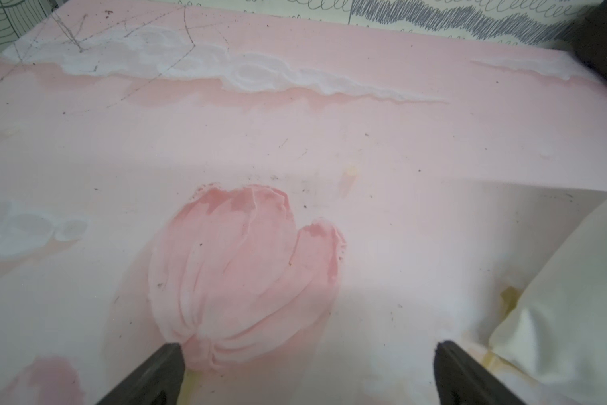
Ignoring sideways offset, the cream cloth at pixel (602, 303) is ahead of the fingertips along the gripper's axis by 1.0 inches.
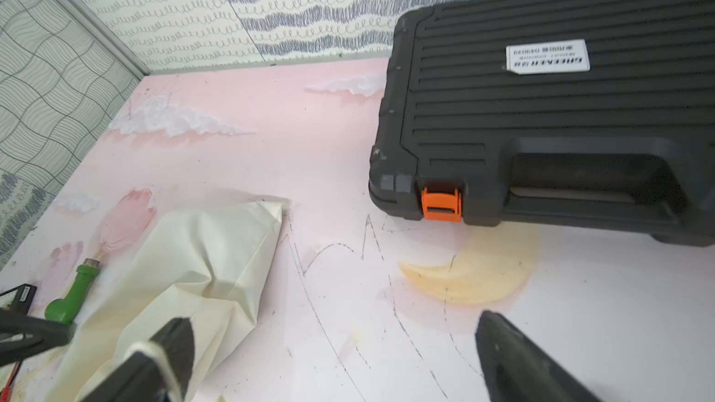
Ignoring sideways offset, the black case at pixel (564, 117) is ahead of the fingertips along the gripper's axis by 7.9 inches.
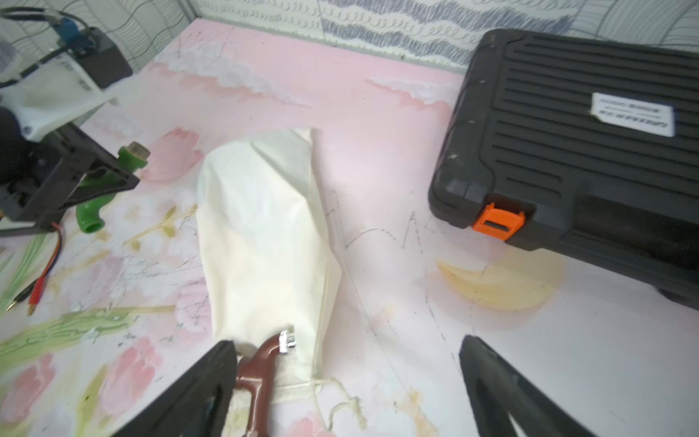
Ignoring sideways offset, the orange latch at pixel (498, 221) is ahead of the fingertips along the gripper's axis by 6.4 inches.
